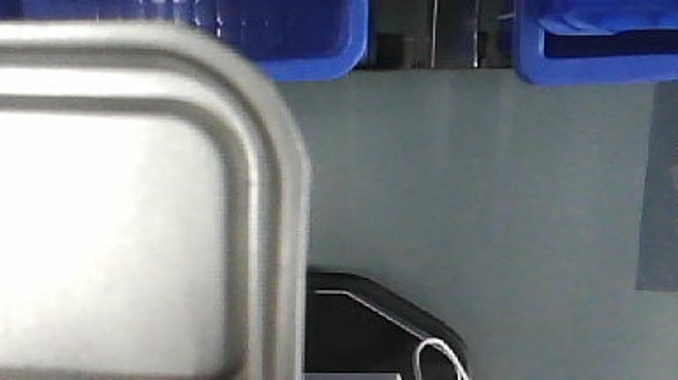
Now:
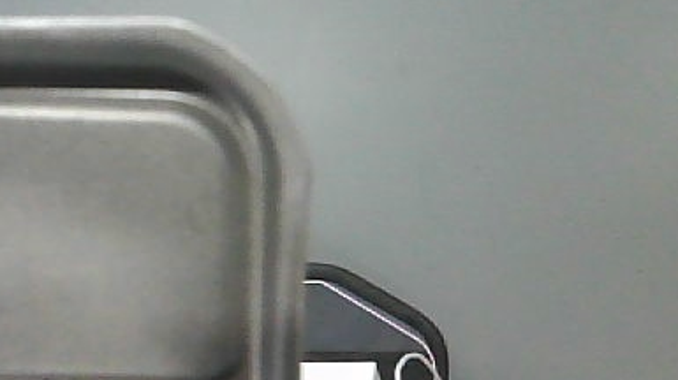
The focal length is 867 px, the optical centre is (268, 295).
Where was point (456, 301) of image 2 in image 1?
[484, 314]
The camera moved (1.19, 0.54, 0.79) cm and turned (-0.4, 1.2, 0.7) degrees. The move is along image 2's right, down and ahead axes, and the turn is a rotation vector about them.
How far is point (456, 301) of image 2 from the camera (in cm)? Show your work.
In image 1: (484, 314)
Lens distortion: small
With the camera's turn undone = (484, 314) rotated by (0.4, -1.2, -0.7) degrees = (465, 305)
Shift in x = 465 - 456 = 9 px, too small to triangulate
Depth by eye ≈ 102.7 cm
